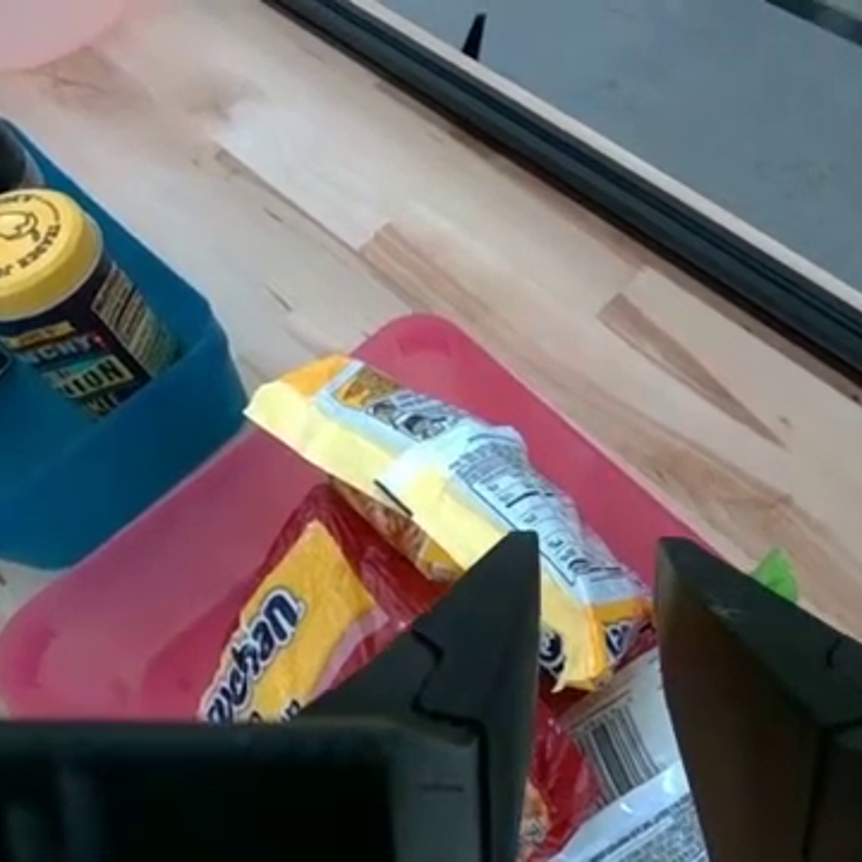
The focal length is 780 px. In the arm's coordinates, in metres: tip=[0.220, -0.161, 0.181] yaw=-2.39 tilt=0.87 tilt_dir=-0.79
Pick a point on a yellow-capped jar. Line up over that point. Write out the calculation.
Yellow-capped jar: pixel (29, 274)
Going straight down, the gripper lands at: (588, 696)
Error right in the picture ~ -0.175 m
Error up in the picture ~ 0.129 m
Picture right, in the arm's axes = (cos(yaw), sin(yaw)) = (cos(-2.39), sin(-2.39)) = (-0.731, -0.683)
Picture up, in the arm's axes = (-sin(yaw), cos(yaw)) = (0.683, -0.731)
Move = error right * picture right + error up * picture up = -0.175 * (-0.731, -0.683) + 0.129 * (0.683, -0.731) = (0.216, 0.025) m
New position = tip + move = (0.220, -0.161) + (0.216, 0.025) = (0.436, -0.136) m
Distance to move = sqrt(0.216**2 + 0.025**2) = 0.217 m
Already lined up (within 0.02 m)? 0.217 >= 0.02, so no
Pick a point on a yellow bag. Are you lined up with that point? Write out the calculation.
Yellow bag: pixel (434, 463)
Going straight down, the gripper lands at: (588, 696)
Error right in the picture ~ -0.038 m
Error up in the picture ~ 0.055 m
Picture right, in the arm's axes = (cos(yaw), sin(yaw)) = (cos(-2.39), sin(-2.39)) = (-0.731, -0.683)
Picture up, in the arm's axes = (-sin(yaw), cos(yaw)) = (0.683, -0.731)
Move = error right * picture right + error up * picture up = -0.038 * (-0.731, -0.683) + 0.055 * (0.683, -0.731) = (0.065, -0.014) m
New position = tip + move = (0.220, -0.161) + (0.065, -0.014) = (0.285, -0.175) m
Distance to move = sqrt(0.065**2 + (-0.014)**2) = 0.066 m
Lined up (within 0.02 m)? 0.066 >= 0.02, so no
